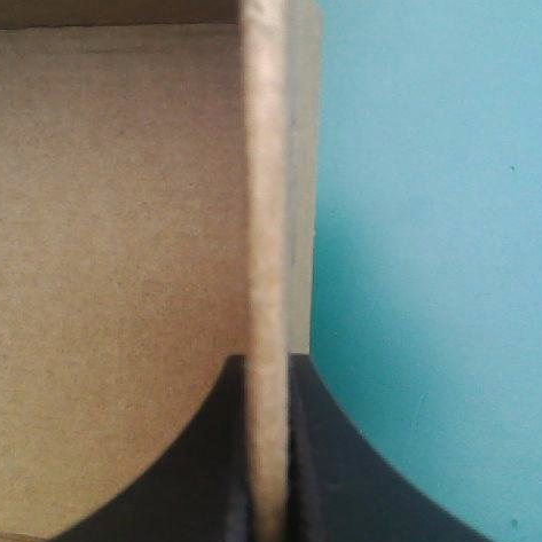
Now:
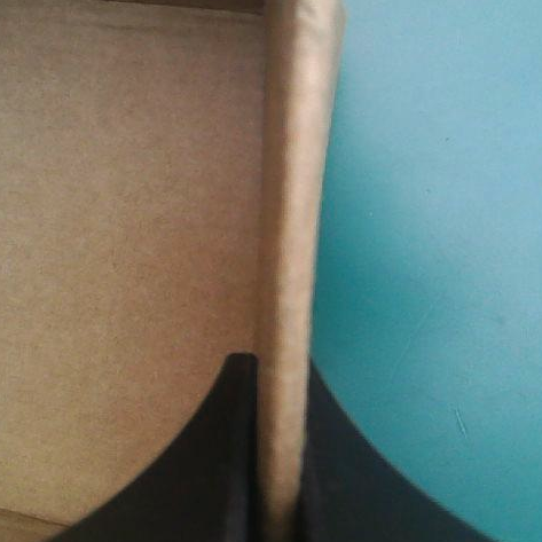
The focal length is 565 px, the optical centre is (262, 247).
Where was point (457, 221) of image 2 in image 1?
[372, 307]
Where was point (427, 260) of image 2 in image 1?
[354, 331]
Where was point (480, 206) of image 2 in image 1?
[385, 298]
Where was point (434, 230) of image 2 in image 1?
[358, 312]
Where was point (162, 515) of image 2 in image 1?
on the gripper
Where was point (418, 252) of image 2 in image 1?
[348, 326]
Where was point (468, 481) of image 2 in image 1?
hidden
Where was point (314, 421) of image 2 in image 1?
on the gripper
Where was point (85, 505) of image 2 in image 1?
hidden
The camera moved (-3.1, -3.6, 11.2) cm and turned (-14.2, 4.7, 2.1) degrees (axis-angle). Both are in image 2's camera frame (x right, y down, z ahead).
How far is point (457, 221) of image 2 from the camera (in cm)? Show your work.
Same point in image 1: (372, 307)
Lens distortion: small
Without the rotation = (372, 307) rotated by (14.2, -4.7, -2.1) degrees = (324, 163)
Parallax in x = 324 - 457 = -133 px
Pixels from centre = 324 - 262 = 62 px
Depth = (focal length · move right - pixels from centre · move ahead) / parallax = (565 · (-3.1) - 62 · 11.2) / (-133) = (-1751.5 - 694.4) / (-133) = -2445.9 / (-133) = 18.4 cm
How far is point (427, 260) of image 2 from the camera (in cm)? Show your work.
Same point in image 1: (354, 331)
Lens distortion: small
Without the rotation = (354, 331) rotated by (14.2, -4.7, -2.1) degrees = (307, 187)
Parallax in x = 307 - 427 = -120 px
Pixels from centre = 307 - 262 = 45 px
Depth = (focal length · move right - pixels from centre · move ahead) / parallax = (565 · (-3.1) - 45 · 11.2) / (-120) = (-1751.5 - 504) / (-120) = -2255.5 / (-120) = 18.8 cm
